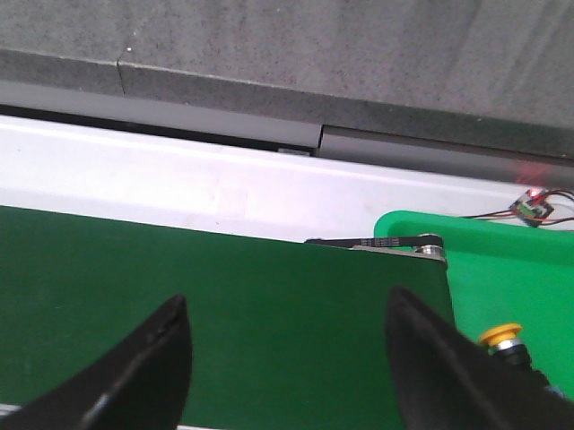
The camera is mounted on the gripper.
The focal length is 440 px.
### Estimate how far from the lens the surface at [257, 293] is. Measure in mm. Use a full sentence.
From the lens, the surface at [257, 293] is about 326 millimetres away.

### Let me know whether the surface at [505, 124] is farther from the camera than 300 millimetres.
Yep.

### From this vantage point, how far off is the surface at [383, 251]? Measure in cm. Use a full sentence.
The surface at [383, 251] lies at roughly 36.0 centimetres from the camera.

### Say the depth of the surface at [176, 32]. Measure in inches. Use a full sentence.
The camera is separated from the surface at [176, 32] by 19.6 inches.

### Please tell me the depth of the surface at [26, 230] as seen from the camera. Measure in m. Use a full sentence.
The depth of the surface at [26, 230] is 0.341 metres.

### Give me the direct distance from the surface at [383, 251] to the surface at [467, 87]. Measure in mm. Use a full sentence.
The 3D distance between the surface at [383, 251] and the surface at [467, 87] comes to 239 millimetres.

